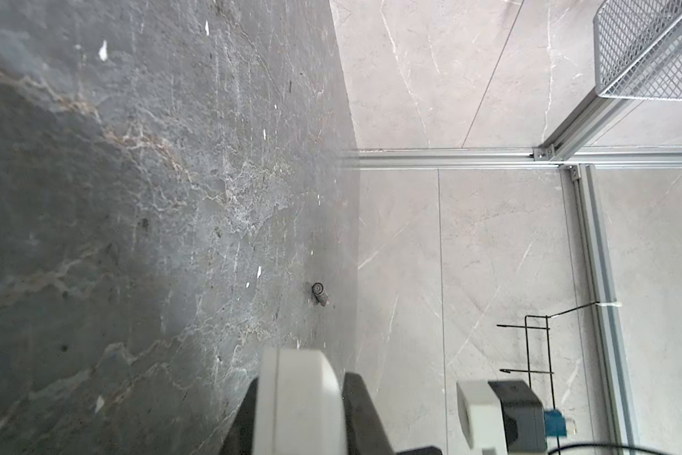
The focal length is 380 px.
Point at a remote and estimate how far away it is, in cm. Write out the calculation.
Location: (294, 422)
Opposite edges: (251, 445), (346, 445)
Apparent size = 346 - 251 = 95 px
Actual size ≈ 1.7 cm
Depth = focal length · actual size / apparent size = 380 · 1.7 / 95 = 6.8 cm
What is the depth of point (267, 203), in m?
0.215
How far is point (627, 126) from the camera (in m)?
0.708
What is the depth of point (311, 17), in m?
0.327
